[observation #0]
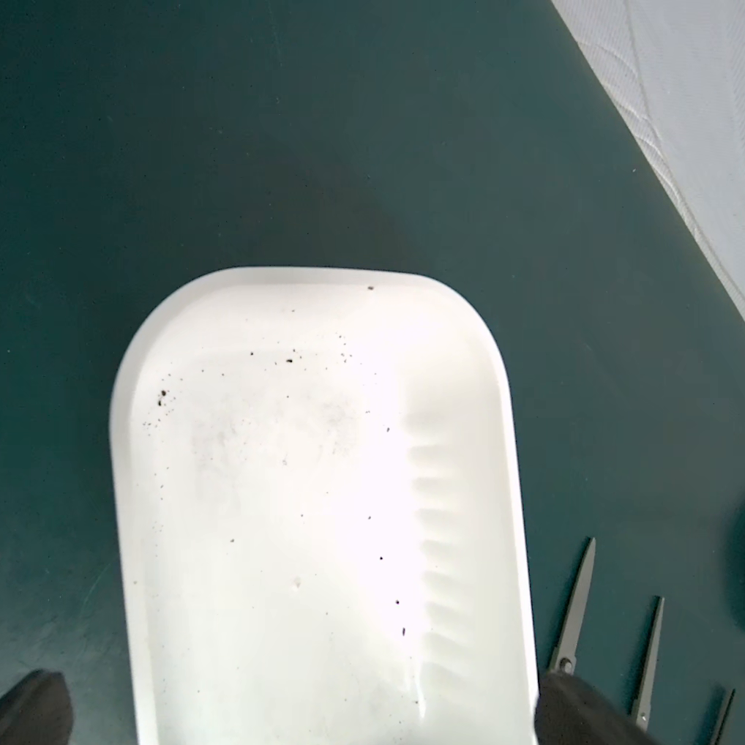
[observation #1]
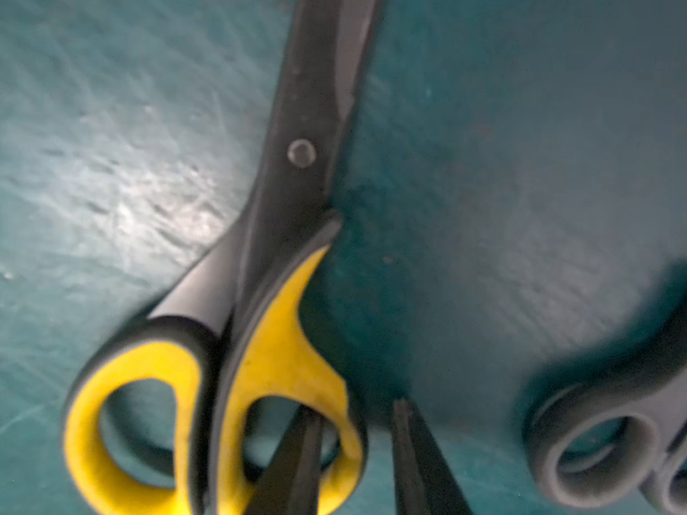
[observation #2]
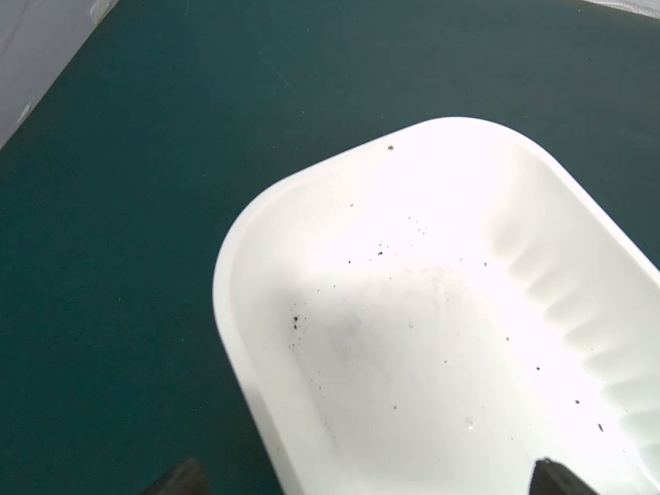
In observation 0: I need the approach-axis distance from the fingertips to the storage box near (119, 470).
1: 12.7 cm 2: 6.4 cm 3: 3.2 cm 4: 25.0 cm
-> 2
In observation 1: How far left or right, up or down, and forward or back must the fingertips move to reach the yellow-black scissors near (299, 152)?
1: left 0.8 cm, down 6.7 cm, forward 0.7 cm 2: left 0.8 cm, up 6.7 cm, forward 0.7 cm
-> 2
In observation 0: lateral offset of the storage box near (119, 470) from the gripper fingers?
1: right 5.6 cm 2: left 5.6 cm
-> 2
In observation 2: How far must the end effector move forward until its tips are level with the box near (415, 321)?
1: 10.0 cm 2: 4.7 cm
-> 1
